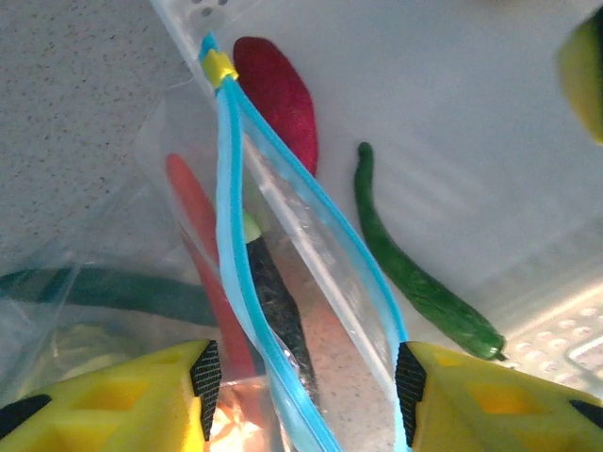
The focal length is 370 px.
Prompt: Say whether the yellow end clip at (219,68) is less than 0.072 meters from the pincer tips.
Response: No.

